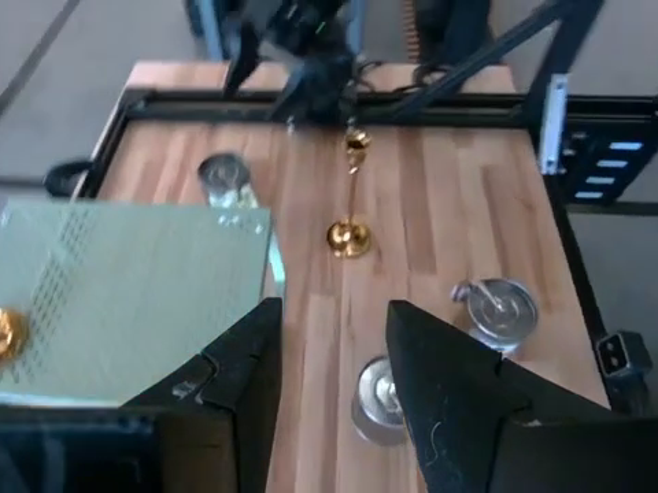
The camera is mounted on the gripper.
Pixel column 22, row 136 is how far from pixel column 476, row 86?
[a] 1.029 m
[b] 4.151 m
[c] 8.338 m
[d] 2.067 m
[d] 2.067 m
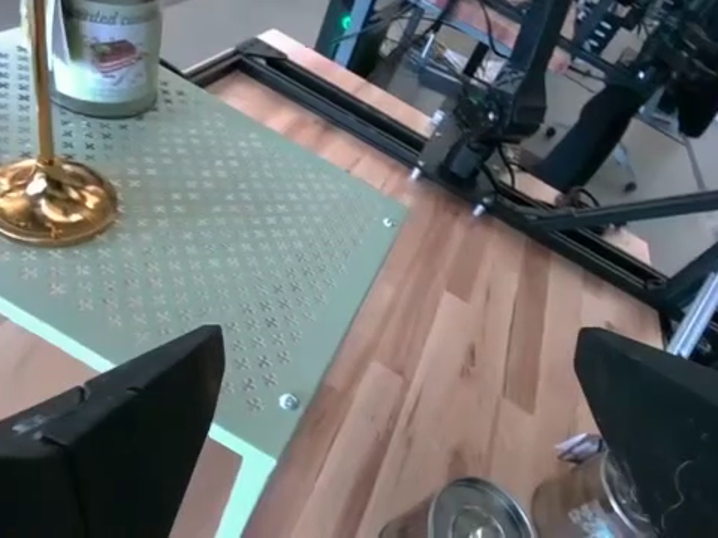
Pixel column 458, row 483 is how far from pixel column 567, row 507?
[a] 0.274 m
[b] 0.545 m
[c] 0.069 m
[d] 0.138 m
[d] 0.138 m
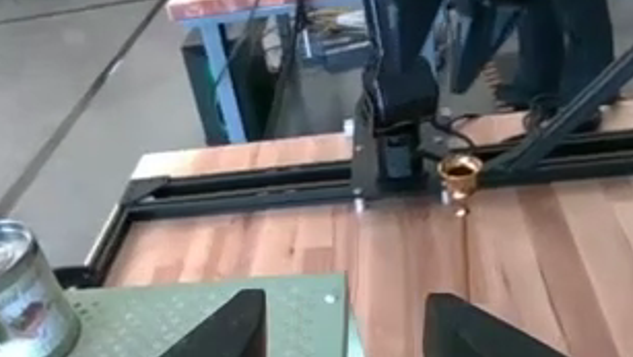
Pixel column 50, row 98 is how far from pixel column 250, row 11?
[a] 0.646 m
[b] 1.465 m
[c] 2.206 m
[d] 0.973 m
[c] 2.206 m
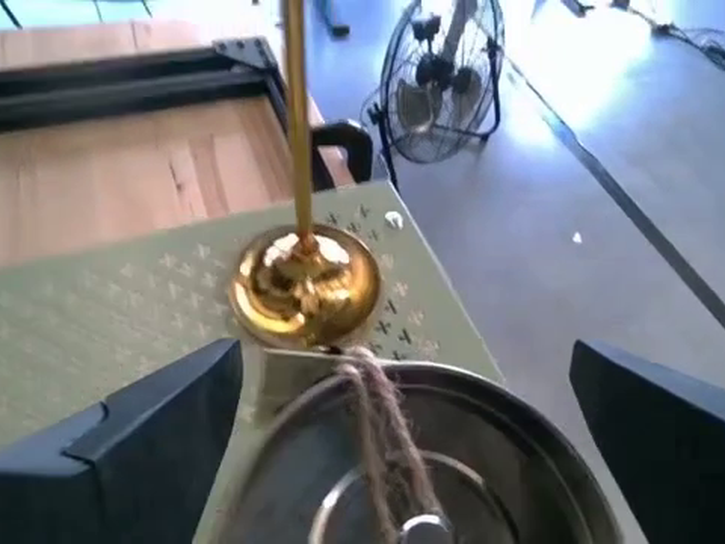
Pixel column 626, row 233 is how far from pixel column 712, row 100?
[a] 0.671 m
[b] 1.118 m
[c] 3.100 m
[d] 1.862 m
[b] 1.118 m
